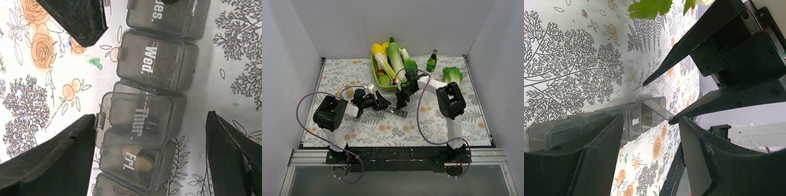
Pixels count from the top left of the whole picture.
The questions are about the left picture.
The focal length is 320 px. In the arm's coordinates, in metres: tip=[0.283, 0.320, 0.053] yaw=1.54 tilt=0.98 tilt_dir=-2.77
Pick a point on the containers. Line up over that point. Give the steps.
Containers: at (155, 58)
Where the gripper would land: (163, 119)
Gap right in the picture ≈ -0.005 m
Gap up in the picture ≈ 0.031 m
Picture right, in the arm's axes = (cos(yaw), sin(yaw)) = (cos(1.54), sin(1.54)) = (0.031, 1.000)
Picture up, in the arm's axes = (-sin(yaw), cos(yaw)) = (-1.000, 0.031)
Move = gap right · picture right + gap up · picture up = -0.005 · (0.031, 1.000) + 0.031 · (-1.000, 0.031) = (-0.031, -0.004) m
New position = tip + move = (0.283, 0.320) + (-0.031, -0.004) = (0.252, 0.316) m
Distance to move = √((-0.031)² + (-0.004)²) = 0.031 m
Lined up before moving (within 0.02 m)? 0.031 ≥ 0.02, so no
